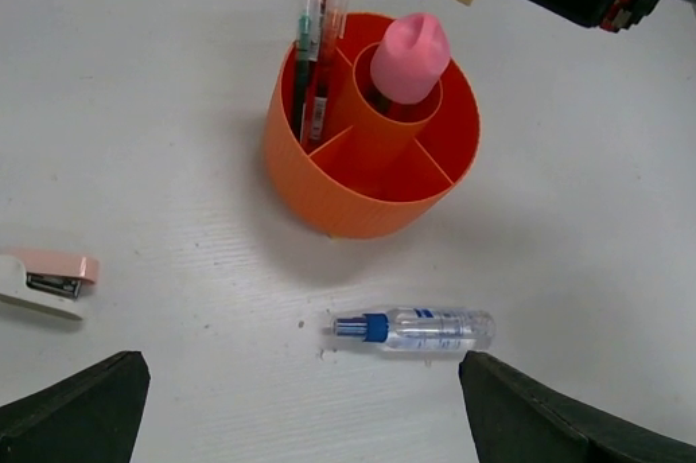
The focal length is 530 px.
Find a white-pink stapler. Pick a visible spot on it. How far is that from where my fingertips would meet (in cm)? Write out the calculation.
Where the fingertips would meet: at (303, 362), depth ≈ 14.9 cm
White-pink stapler: at (43, 280), depth ≈ 33.7 cm
Ahead = object depth - fingertip depth = 33.7 - 14.9 = 18.8 cm
Right of the fingertips ≈ -17.5 cm
Down from the fingertips ≈ -3.2 cm
Distance = √(ahead² + right² + down²) = √(18.8² + (-17.5)² + (-3.2)²) = 25.9 cm
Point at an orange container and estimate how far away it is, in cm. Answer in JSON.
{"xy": [378, 170], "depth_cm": 37.5}
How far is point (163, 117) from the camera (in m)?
0.407
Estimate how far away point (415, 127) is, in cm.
33.2
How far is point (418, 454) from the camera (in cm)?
40.1
